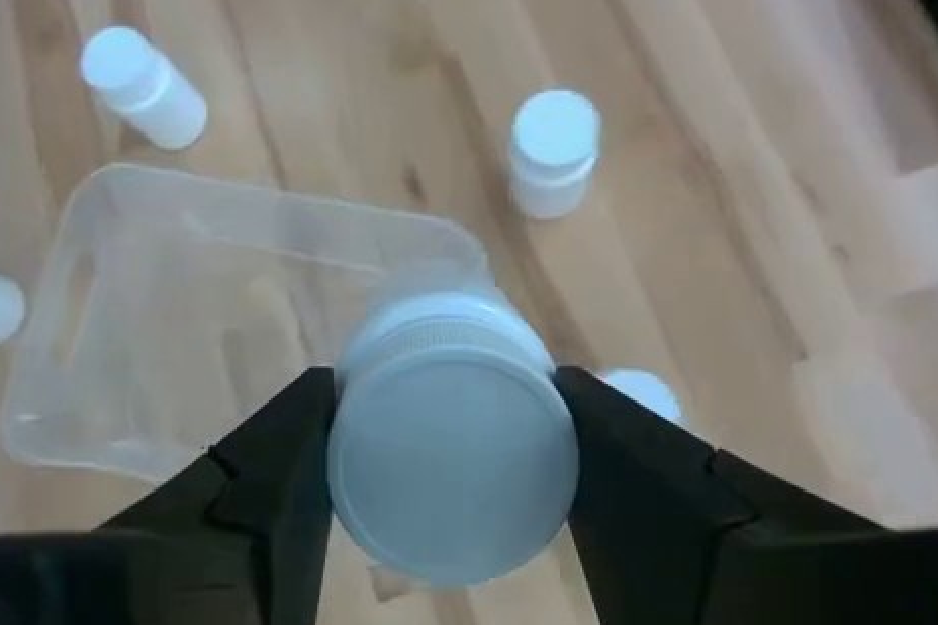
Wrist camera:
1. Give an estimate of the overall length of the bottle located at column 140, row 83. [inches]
around 3.0 inches
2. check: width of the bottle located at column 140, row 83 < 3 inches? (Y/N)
Y
